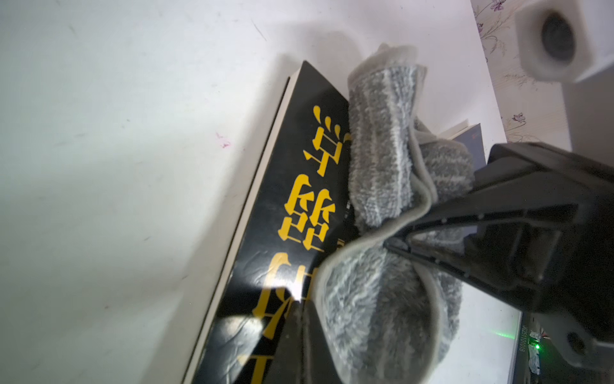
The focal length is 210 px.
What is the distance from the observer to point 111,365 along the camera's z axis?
0.216 feet

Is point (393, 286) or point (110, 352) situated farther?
point (393, 286)

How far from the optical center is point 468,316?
22.1 centimetres

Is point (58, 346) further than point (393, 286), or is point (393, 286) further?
point (393, 286)

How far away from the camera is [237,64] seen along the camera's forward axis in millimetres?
97

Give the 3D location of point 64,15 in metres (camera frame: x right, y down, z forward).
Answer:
(-0.073, -0.050, 0.065)

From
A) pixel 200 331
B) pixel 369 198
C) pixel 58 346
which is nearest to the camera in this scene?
pixel 58 346

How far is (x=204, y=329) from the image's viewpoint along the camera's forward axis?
8.0 cm

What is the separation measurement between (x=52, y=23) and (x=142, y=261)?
7.2 cm

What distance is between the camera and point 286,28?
0.376 feet

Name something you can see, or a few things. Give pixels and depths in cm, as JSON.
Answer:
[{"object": "bunched cloth", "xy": [381, 159], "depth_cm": 10.9}]

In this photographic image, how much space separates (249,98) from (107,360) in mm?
101

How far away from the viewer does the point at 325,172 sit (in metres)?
0.11

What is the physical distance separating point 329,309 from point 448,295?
68 millimetres

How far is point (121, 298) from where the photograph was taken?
0.07m

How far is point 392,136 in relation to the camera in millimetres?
107

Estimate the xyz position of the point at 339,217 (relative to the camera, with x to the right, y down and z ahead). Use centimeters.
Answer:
(1.9, 1.4, 11.7)

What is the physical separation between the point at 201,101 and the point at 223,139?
0.051 feet
